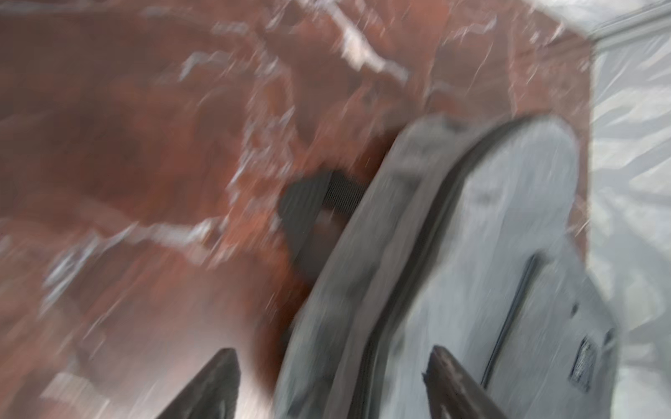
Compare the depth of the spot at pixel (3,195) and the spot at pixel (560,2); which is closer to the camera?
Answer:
the spot at pixel (3,195)
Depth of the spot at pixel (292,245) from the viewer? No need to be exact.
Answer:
19cm
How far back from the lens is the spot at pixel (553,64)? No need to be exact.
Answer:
36cm
